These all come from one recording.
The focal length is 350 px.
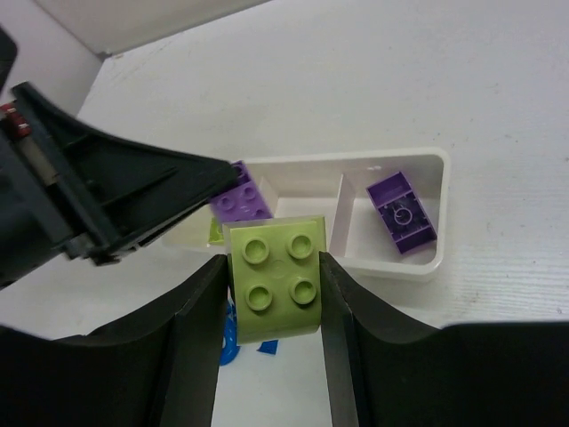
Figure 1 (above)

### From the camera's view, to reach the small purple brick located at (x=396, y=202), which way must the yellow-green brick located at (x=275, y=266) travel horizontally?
Right

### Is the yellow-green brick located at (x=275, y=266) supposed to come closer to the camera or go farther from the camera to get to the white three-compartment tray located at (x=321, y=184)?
Farther

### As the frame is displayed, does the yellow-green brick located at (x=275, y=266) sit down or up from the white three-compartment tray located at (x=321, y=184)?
Down

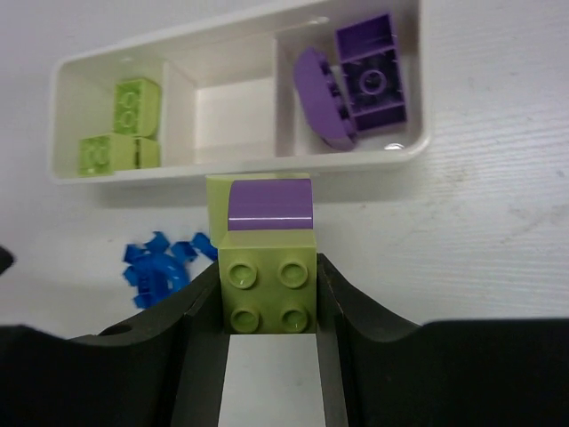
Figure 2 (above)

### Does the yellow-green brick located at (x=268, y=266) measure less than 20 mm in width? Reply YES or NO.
NO

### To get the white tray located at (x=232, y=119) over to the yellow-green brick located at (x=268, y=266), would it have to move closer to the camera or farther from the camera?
Closer

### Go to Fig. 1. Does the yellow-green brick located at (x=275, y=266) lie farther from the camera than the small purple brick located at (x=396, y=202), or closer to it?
Closer

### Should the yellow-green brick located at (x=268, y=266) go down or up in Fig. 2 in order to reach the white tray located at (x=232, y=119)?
Up

